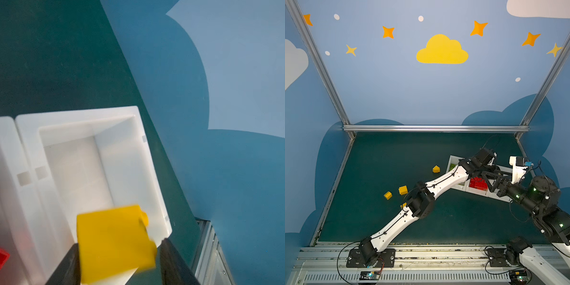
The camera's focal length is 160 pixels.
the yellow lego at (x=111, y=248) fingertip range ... 1.0 cm
